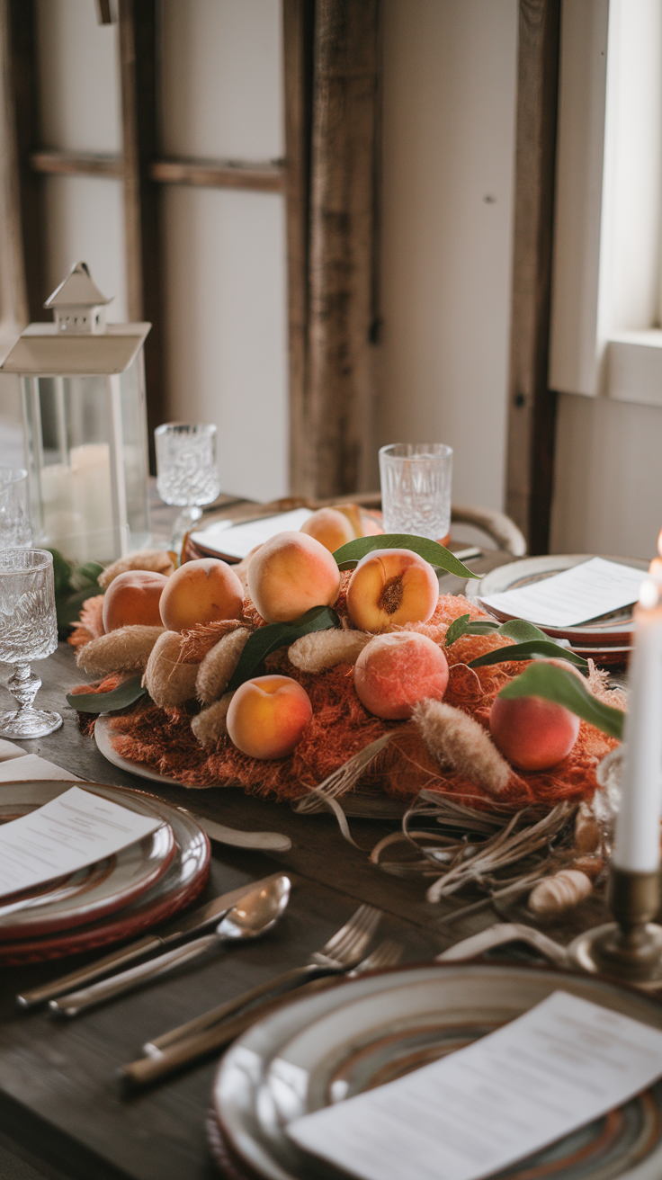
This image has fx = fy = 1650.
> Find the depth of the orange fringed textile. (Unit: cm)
127
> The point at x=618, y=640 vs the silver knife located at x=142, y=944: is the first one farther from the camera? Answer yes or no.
Yes.
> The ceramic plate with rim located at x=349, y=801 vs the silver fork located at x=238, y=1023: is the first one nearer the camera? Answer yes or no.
No.
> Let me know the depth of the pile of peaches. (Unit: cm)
133
